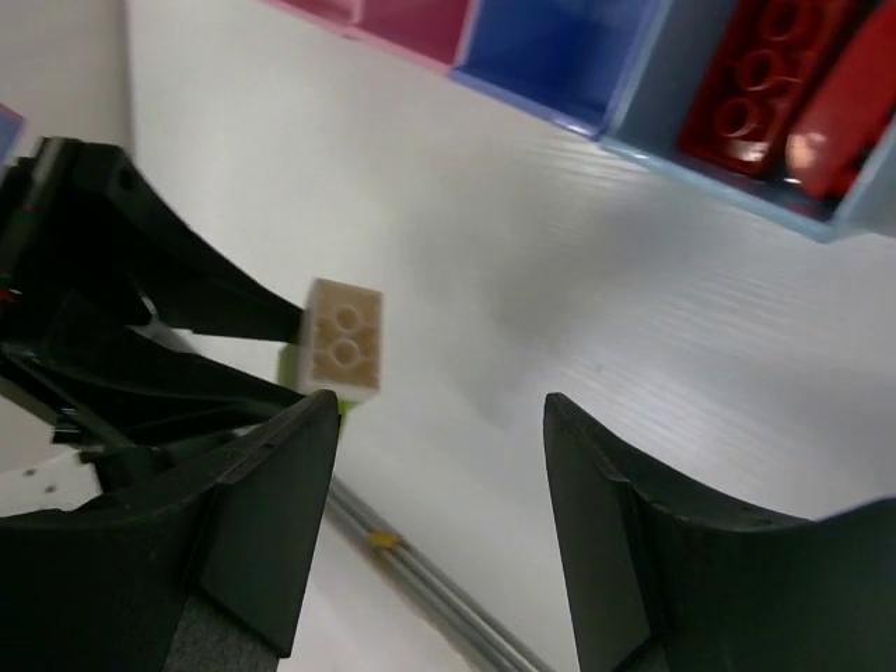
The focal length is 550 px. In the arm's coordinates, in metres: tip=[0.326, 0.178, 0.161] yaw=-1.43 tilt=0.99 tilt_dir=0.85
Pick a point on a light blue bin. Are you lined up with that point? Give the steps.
Light blue bin: pixel (658, 98)
Going straight down, the gripper lands at: (671, 335)
Offset right in the picture ≈ 0.014 m (as if seen from straight overhead; perspective puts the point's pixel left of the landing spot)
Offset up in the picture ≈ 0.090 m
Picture right, in the arm's axes = (cos(yaw), sin(yaw)) = (cos(-1.43), sin(-1.43)) = (0.140, -0.990)
Picture up, in the arm's axes = (-sin(yaw), cos(yaw)) = (0.990, 0.140)
Move = offset right × picture right + offset up × picture up = 0.014 × (0.140, -0.990) + 0.090 × (0.990, 0.140) = (0.091, -0.001) m
New position = tip + move = (0.326, 0.178) + (0.091, -0.001) = (0.417, 0.177) m
Distance to move = √(0.091² + (-0.001)²) = 0.091 m
Lined up (within 0.02 m)? 0.091 ≥ 0.02, so no
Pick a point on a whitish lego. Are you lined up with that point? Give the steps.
Whitish lego: pixel (343, 336)
Going straight down, the gripper lands at: (671, 335)
Offset right in the picture ≈ -0.093 m
Offset up in the picture ≈ 0.001 m
Picture right, in the arm's axes = (cos(yaw), sin(yaw)) = (cos(-1.43), sin(-1.43)) = (0.140, -0.990)
Picture up, in the arm's axes = (-sin(yaw), cos(yaw)) = (0.990, 0.140)
Move = offset right × picture right + offset up × picture up = -0.093 × (0.140, -0.990) + 0.001 × (0.990, 0.140) = (-0.012, 0.092) m
New position = tip + move = (0.326, 0.178) + (-0.012, 0.092) = (0.314, 0.270) m
Distance to move = √((-0.012)² + 0.092²) = 0.093 m
Lined up (within 0.02 m)? 0.093 ≥ 0.02, so no
